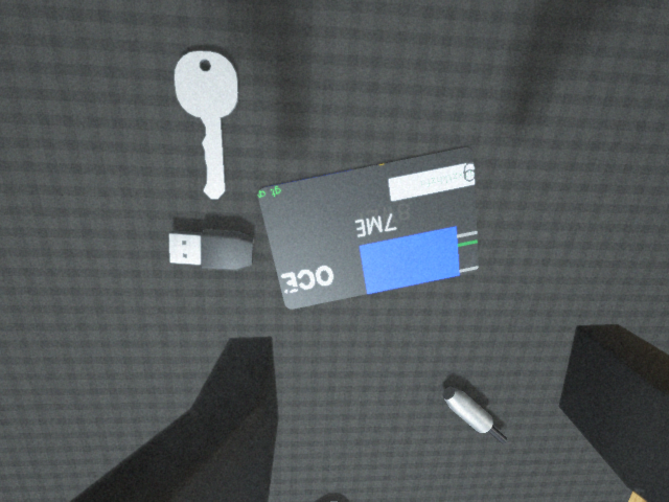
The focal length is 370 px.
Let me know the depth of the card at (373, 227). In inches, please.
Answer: 6.0 inches
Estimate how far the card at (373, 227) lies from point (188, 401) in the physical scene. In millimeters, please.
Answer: 118 millimeters
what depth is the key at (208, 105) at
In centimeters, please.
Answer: 13.0 centimeters
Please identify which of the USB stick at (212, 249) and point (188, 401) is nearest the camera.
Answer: the USB stick at (212, 249)
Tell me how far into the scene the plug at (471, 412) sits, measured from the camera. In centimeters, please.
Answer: 17.9 centimeters
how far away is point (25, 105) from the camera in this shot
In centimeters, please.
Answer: 12.7 centimeters
